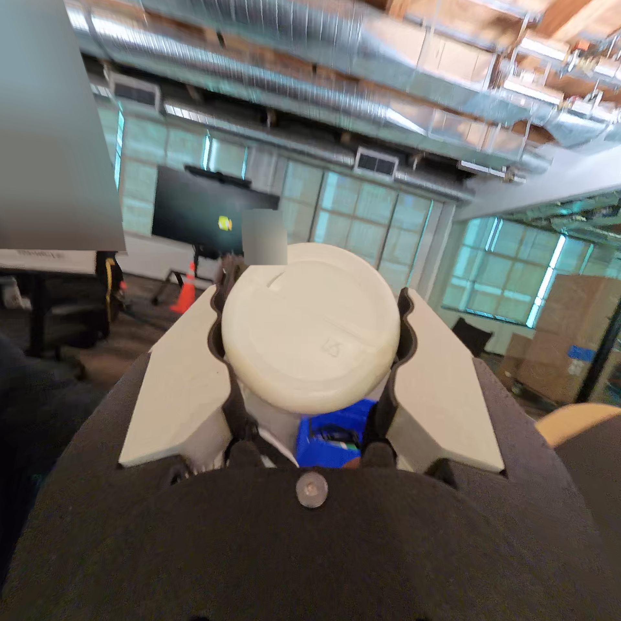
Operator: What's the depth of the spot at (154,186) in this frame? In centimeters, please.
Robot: 488.0 cm.
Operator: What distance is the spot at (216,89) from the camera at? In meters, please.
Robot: 3.002 m.
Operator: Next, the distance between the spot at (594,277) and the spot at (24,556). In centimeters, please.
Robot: 420.3 cm.
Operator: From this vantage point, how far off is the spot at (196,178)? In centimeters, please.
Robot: 357.1 cm.
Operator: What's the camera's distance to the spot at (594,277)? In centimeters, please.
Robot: 282.2 cm.
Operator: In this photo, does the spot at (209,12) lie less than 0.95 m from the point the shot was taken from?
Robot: No.
